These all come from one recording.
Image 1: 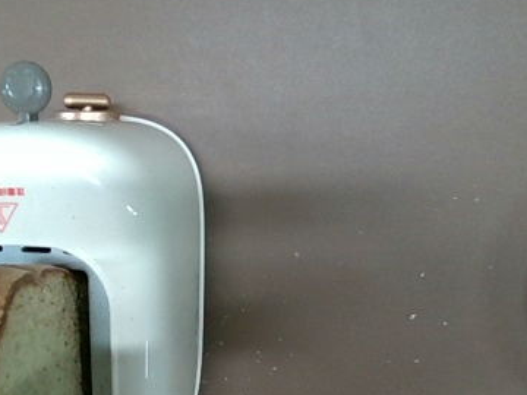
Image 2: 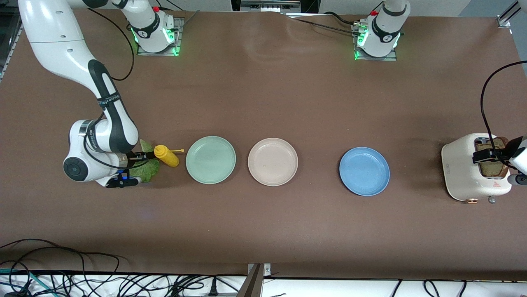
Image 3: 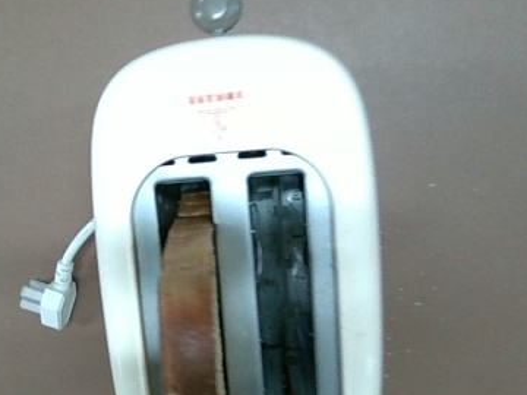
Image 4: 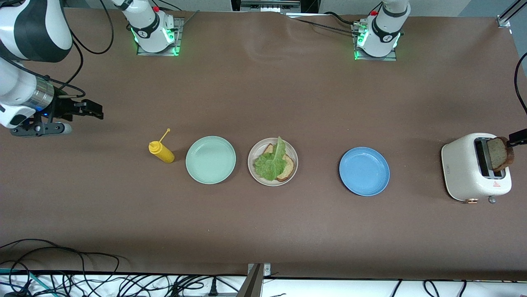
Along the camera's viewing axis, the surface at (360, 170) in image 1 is 390 millimeters out.
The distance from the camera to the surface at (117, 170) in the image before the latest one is 247 millimeters.
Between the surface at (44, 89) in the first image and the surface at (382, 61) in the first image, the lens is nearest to the surface at (44, 89) in the first image.
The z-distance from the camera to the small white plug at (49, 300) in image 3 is 394 millimeters.
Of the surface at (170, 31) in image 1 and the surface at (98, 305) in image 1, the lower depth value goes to the surface at (98, 305) in image 1.
